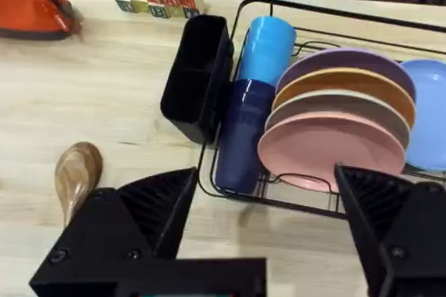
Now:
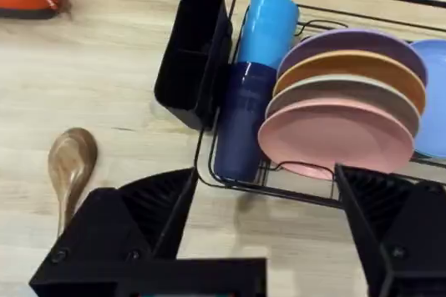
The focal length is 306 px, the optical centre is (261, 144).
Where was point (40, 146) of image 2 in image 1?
[47, 160]
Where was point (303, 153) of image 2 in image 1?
[301, 166]
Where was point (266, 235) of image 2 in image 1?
[265, 246]
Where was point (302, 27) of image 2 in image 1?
[299, 47]
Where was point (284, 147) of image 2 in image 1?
[283, 159]
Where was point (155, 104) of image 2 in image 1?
[160, 119]
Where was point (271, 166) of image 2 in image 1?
[270, 178]
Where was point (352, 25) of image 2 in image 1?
[345, 46]
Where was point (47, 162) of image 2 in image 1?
[53, 175]
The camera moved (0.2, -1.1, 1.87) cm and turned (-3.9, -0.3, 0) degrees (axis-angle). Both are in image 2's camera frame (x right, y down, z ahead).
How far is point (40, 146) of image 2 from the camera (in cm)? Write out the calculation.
Match in image 1: (47, 160)
Lens distortion: small
With the camera's turn undone = (47, 160) rotated by (3.9, 0.3, 0) degrees = (50, 139)
Shift in x = 50 - 40 = 10 px
Pixels from centre = 50 - 261 = -211 px
Depth = (focal length * move right - pixels from centre * move ahead) / shift = (306 * 0.2 - (-211) * 1.87) / 10 = (61.2 - (-394.57)) / 10 = 455.77 / 10 = 45.6 cm
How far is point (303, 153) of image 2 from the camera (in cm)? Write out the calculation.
Match in image 1: (301, 166)
Lens distortion: small
With the camera's turn undone = (301, 166) rotated by (3.9, 0.3, 0) degrees = (303, 145)
Shift in y = 145 - 153 = -8 px, too small to triangulate
Estimated depth ~ 40.2 cm
